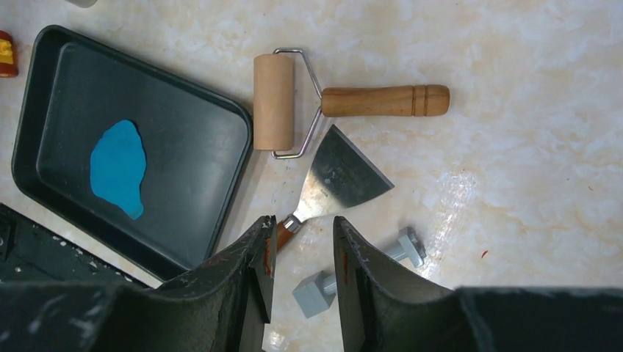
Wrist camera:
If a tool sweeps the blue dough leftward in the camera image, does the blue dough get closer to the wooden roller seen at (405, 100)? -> No
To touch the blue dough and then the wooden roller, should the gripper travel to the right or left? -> Right
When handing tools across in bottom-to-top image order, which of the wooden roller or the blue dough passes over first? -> The blue dough
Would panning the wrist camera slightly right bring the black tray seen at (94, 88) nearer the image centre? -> No
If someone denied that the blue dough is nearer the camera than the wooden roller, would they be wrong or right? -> Right
